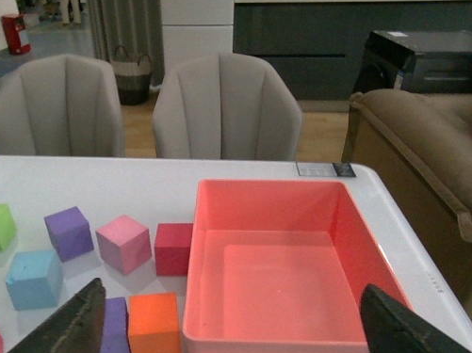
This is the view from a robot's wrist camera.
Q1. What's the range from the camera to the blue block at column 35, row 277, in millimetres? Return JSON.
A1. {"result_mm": 506}

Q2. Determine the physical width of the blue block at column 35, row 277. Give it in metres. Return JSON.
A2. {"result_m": 0.083}

